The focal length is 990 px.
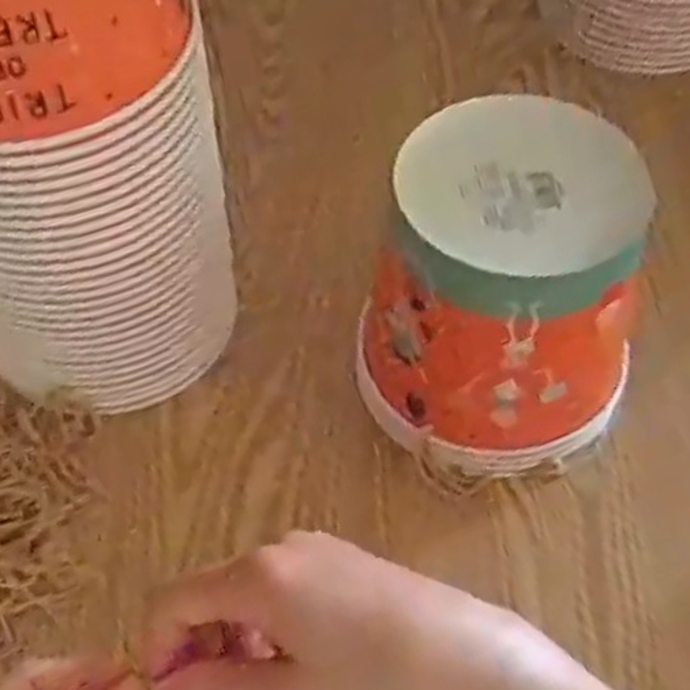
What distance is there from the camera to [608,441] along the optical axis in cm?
58.8

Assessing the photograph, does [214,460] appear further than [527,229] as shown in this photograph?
Yes

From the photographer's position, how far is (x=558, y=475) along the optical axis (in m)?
0.575

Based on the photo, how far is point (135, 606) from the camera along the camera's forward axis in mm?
522

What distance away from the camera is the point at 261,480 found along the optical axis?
0.581 meters

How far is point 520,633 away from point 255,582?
0.096 meters

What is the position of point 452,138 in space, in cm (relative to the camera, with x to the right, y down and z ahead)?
(5.6, -10.7, 53.0)

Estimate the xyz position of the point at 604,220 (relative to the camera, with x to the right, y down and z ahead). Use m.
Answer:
(0.132, -0.062, 0.508)

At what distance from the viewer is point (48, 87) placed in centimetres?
42.4

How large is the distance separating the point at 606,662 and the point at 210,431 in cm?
26.4

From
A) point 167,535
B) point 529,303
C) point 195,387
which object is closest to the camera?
point 529,303

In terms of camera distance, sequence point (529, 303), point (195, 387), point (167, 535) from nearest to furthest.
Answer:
point (529, 303), point (167, 535), point (195, 387)

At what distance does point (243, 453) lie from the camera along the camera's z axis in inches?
23.29

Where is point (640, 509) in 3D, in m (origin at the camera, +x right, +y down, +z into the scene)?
(0.171, 0.096, 0.566)

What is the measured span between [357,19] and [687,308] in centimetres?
36.8

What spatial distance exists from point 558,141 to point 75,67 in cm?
24.8

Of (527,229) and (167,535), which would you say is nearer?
(527,229)

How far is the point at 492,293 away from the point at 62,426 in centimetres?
27.2

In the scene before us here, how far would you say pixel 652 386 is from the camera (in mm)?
612

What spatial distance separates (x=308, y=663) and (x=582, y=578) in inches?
10.25

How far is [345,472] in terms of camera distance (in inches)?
23.00

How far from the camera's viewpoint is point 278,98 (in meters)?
0.763

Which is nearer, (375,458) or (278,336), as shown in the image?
(375,458)
